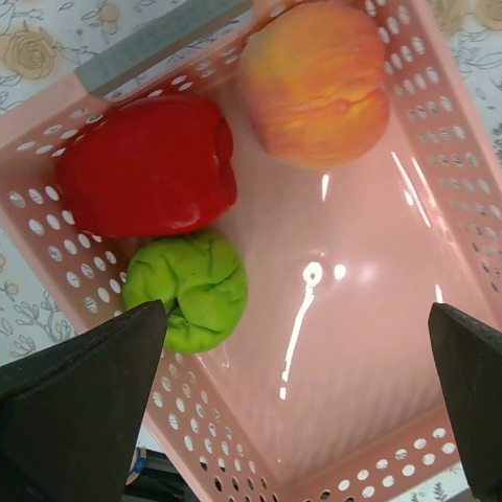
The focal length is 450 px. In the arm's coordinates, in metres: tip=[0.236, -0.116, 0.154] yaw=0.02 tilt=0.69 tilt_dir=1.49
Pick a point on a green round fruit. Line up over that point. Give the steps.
Green round fruit: pixel (187, 272)
Going straight down, the gripper lands at: (279, 244)
Offset right in the picture ≈ -0.048 m
Offset up in the picture ≈ -0.004 m
Picture right, in the arm's axes = (cos(yaw), sin(yaw)) = (cos(0.02), sin(0.02)) = (1.000, 0.020)
Picture up, in the arm's axes = (-sin(yaw), cos(yaw)) = (-0.020, 1.000)
Move = offset right × picture right + offset up × picture up = -0.048 × (1.000, 0.020) + (-0.004) × (-0.020, 1.000) = (-0.048, -0.005) m
Goal = tip + move = (0.236, -0.116) + (-0.048, -0.005) = (0.188, -0.121) m
Length of the move = √((-0.048)² + (-0.005)²) = 0.048 m
Lined up already (within 0.02 m)? 0.048 ≥ 0.02, so no
